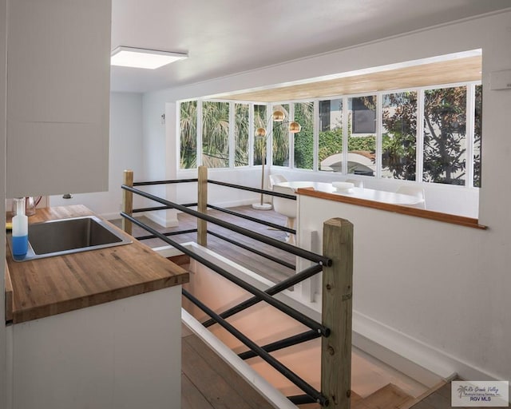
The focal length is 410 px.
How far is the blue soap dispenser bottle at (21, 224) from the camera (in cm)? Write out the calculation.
Edges: (20, 198), (20, 259)
Physical size: about 28.3 cm
Apparent size = 259 - 198 = 61 px
Distance from the camera = focal length * physical size / apparent size = 410 * 28.3 / 61 = 190.2 cm
